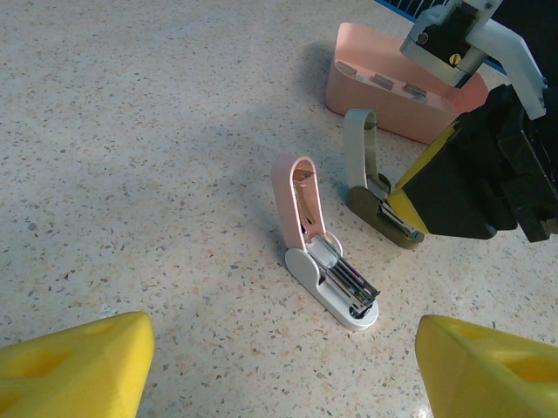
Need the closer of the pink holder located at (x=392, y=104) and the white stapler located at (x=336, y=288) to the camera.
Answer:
the white stapler
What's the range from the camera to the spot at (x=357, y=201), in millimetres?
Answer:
260 millimetres
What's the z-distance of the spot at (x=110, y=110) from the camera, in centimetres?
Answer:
26.6 centimetres
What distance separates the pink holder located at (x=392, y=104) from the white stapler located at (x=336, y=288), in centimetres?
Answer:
20.3 centimetres
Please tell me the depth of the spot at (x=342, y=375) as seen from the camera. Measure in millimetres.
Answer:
187 millimetres
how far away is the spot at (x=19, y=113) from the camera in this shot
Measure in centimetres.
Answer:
24.1 centimetres
